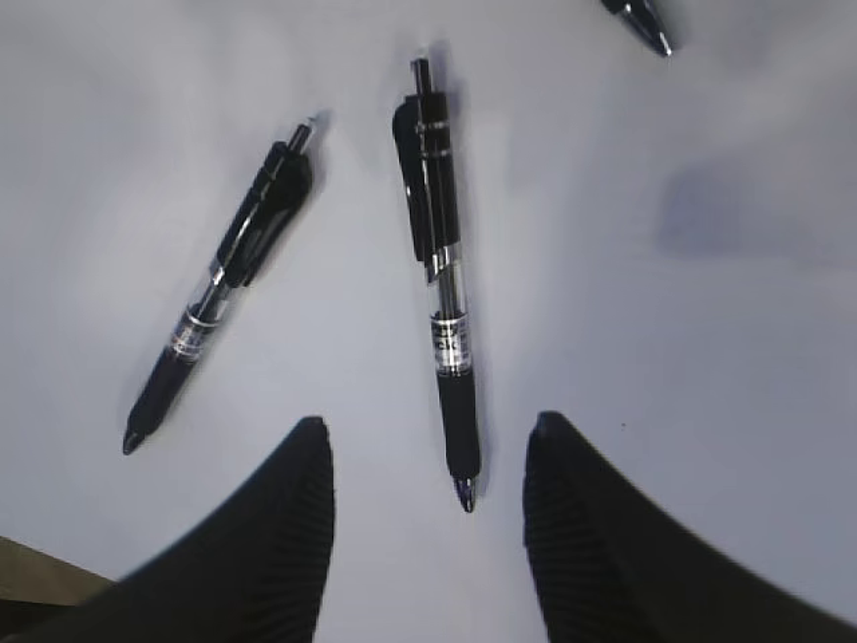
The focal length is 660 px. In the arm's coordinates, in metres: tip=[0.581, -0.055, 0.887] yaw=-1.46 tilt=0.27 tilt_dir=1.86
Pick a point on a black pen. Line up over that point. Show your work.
Black pen: pixel (647, 26)
Spot straight below the gripper: (496, 250)
Error right in the image ≈ 0.034 m
Error up in the image ≈ 0.064 m
Image right, in the arm's axes = (cos(yaw), sin(yaw)) = (cos(-1.46), sin(-1.46)) = (0.111, -0.994)
Image up, in the arm's axes = (-sin(yaw), cos(yaw)) = (0.994, 0.111)
Move = error right × image right + error up × image up = 0.034 × (0.111, -0.994) + 0.064 × (0.994, 0.111) = (0.067, -0.027) m
Target = tip + move = (0.581, -0.055) + (0.067, -0.027) = (0.648, -0.082) m
Length of the move = √(0.067² + (-0.027)²) = 0.072 m
Lined up before moving (within 0.02 m)? 0.072 ≥ 0.02, so no
